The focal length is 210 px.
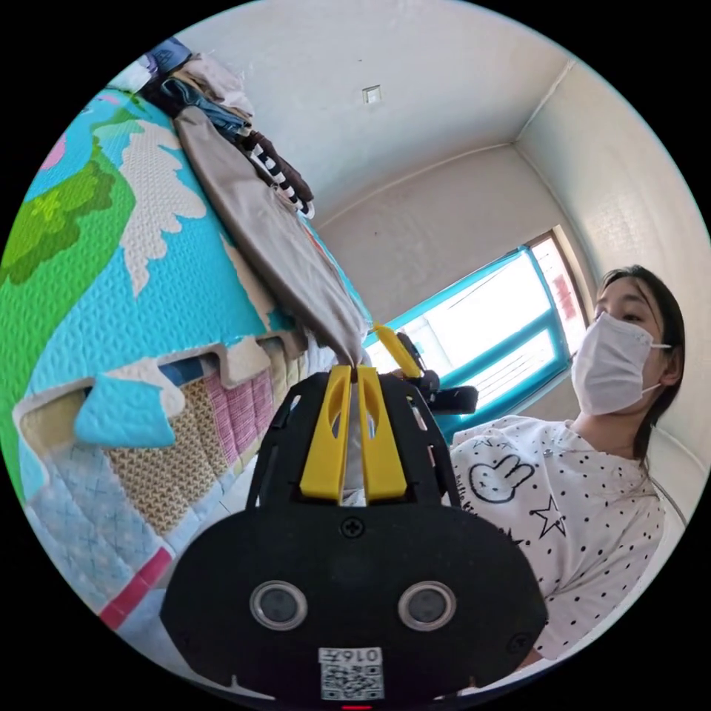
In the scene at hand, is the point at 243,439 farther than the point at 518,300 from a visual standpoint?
No

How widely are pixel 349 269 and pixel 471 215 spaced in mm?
1299

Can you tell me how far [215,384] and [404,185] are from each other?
223.3 centimetres

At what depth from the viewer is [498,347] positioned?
79.75 inches

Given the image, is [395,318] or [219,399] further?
[395,318]

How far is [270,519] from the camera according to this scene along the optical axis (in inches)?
1.80

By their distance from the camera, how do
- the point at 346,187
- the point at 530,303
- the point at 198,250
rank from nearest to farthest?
the point at 198,250 < the point at 346,187 < the point at 530,303

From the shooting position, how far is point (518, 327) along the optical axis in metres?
1.916

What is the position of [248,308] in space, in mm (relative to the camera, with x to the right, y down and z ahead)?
(-94, -47, 160)

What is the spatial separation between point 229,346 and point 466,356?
2.381 metres

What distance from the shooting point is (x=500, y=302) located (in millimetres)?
1871

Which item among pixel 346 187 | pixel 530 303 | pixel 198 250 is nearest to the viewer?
pixel 198 250

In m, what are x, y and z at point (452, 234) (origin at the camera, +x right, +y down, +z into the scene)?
(0.855, -1.188, 1.592)

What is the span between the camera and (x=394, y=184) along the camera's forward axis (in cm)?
151.3

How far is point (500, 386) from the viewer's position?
223.3 cm

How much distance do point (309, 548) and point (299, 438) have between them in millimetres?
42

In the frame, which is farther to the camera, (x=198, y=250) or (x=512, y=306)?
(x=512, y=306)

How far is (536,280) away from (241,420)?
109.40 inches

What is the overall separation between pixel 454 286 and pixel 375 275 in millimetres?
760

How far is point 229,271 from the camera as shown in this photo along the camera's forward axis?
0.507 feet

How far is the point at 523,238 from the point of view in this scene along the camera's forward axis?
147.3 centimetres

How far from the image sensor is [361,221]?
1.652 meters

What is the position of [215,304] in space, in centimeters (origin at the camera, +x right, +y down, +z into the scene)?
(-10.4, -4.3, 12.7)
